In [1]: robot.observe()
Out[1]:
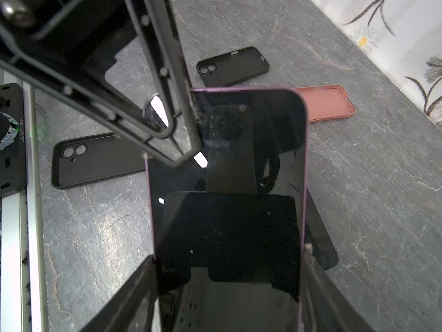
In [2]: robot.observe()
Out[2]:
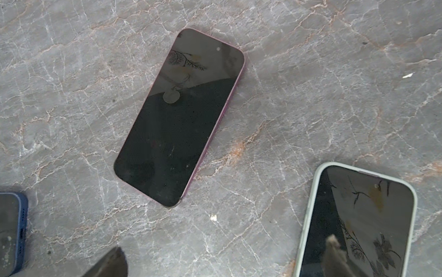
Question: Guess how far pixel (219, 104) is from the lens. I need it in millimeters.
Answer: Roughly 198 mm.

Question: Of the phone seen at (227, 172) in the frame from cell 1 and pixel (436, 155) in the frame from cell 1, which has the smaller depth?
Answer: That would be the phone seen at (227, 172) in the frame from cell 1.

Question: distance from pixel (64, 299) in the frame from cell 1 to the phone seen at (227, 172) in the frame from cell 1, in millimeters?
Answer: My estimate is 285 mm.

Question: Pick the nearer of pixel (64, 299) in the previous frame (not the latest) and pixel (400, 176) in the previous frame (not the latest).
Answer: Pixel (64, 299) in the previous frame (not the latest), I think.

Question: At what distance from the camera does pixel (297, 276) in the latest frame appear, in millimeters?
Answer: The depth is 177 mm.

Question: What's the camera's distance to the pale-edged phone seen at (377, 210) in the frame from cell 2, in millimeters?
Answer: That's 174 mm.

